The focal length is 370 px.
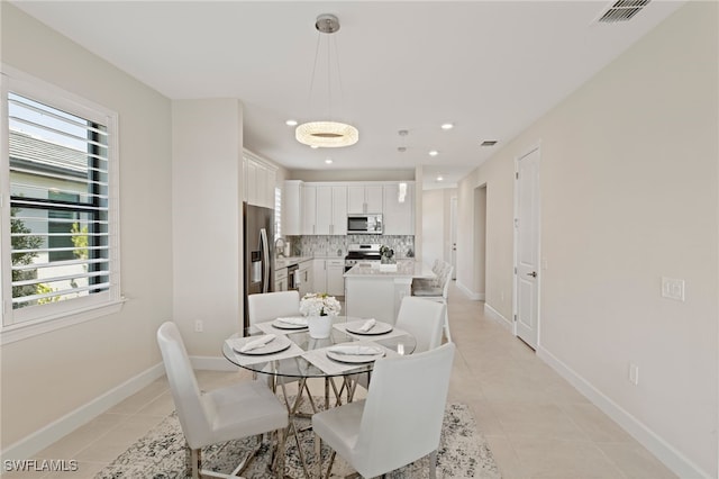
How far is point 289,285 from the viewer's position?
230 inches

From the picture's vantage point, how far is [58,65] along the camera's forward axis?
2.51 m

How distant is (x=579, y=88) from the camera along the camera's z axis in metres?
3.29

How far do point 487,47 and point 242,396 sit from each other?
279 centimetres

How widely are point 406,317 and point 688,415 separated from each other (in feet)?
5.63

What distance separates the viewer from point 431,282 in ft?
16.8

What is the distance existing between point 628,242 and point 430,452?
2.05 m

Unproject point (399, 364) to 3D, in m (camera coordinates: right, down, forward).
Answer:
(0.16, 0.50, 1.46)

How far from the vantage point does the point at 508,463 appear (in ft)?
7.28

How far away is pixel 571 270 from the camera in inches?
135

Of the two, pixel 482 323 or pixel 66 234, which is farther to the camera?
pixel 482 323

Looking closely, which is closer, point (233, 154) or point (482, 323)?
point (233, 154)

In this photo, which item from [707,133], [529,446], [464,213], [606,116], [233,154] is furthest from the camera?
[464,213]

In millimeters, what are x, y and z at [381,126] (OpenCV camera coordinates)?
(269, -1384, 4512)

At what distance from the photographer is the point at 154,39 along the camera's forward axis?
257 cm

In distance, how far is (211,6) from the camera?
2172mm

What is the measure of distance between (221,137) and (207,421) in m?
2.77

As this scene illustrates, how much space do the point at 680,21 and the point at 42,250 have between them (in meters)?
4.12

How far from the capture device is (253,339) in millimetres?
2225

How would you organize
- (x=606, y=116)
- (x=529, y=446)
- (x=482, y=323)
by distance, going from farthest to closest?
(x=482, y=323)
(x=606, y=116)
(x=529, y=446)

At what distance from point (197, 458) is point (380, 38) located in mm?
2695

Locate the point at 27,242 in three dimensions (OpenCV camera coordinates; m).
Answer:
(-2.06, 0.02, 2.28)

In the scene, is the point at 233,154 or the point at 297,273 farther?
the point at 297,273
